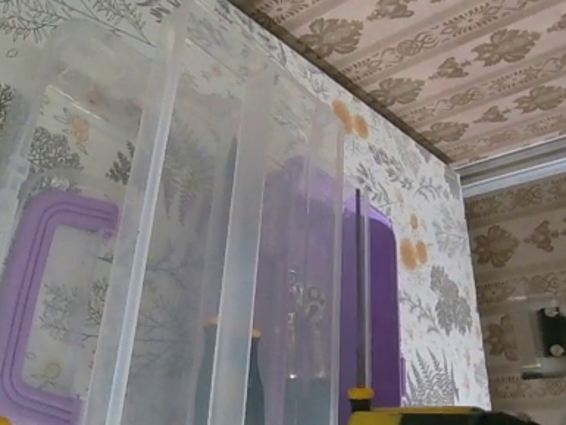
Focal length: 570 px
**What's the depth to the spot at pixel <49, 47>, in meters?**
0.348 m.

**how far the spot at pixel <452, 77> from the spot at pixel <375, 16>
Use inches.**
6.1 in.

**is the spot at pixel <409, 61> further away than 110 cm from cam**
No.

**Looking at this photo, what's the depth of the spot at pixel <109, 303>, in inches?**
7.7 in.

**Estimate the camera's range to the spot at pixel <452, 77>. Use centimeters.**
68.0 cm.

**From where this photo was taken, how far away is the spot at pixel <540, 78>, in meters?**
0.690 m.

